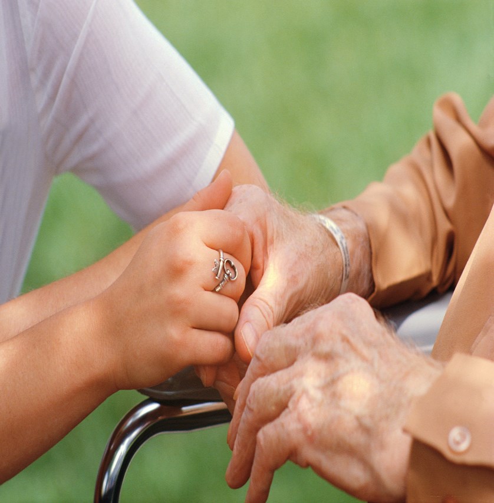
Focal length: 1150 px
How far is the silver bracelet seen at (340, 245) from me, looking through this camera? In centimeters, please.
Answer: 97.8 cm
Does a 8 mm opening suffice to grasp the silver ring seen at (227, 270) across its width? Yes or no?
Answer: no
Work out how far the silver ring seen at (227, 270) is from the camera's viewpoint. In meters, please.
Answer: 0.854 m
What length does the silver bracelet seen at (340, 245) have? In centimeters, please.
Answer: 6.8 cm
